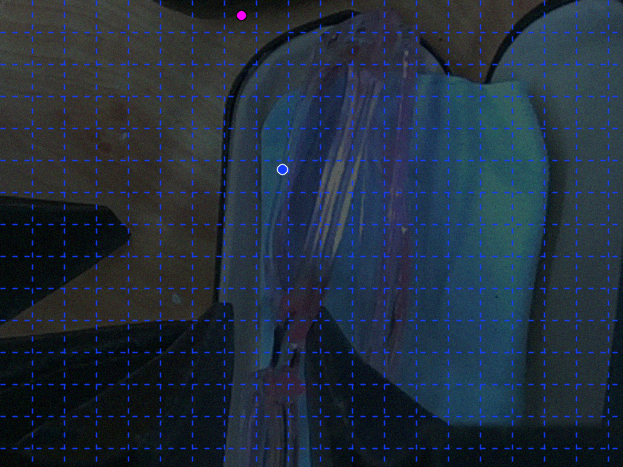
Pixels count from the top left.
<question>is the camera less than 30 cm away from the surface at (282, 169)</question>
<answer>yes</answer>
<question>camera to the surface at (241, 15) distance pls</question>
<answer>~17.5 cm</answer>
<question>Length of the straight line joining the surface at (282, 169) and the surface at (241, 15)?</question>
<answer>~5.5 cm</answer>
